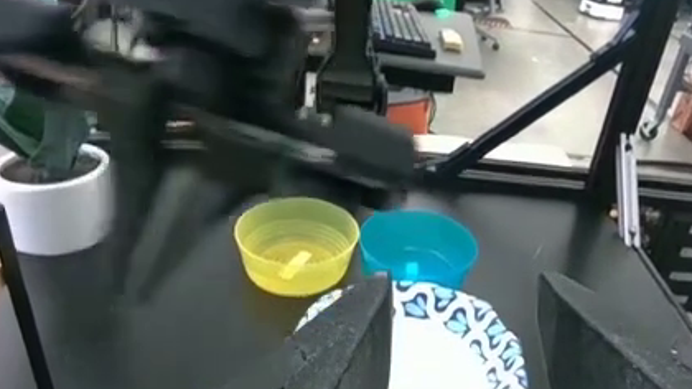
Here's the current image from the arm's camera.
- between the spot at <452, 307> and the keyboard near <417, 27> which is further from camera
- The keyboard near <417, 27>
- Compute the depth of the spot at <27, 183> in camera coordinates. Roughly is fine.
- 53 centimetres
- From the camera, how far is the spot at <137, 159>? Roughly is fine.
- 22 centimetres
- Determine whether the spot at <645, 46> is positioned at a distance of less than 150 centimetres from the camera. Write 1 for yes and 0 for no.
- 1
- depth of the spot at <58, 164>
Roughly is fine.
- 52 centimetres
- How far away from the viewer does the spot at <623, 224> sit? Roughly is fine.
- 65 centimetres
